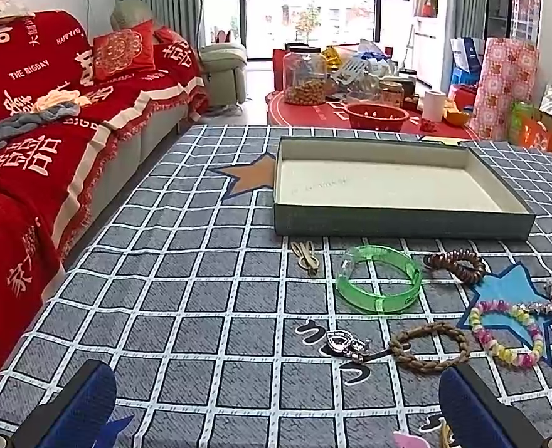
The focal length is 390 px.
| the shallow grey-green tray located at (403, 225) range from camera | 37.1 cm |
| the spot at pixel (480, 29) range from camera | 294.1 cm |
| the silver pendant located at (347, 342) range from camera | 26.1 cm |
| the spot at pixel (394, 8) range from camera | 425.0 cm |
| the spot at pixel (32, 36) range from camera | 154.2 cm |
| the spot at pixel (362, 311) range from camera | 29.2 cm |
